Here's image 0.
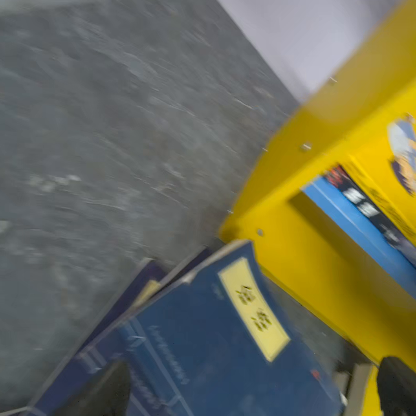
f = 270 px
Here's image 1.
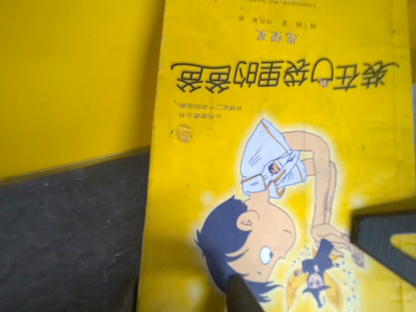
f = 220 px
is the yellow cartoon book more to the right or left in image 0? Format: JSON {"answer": "right"}
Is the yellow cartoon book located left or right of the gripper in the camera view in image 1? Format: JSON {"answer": "right"}
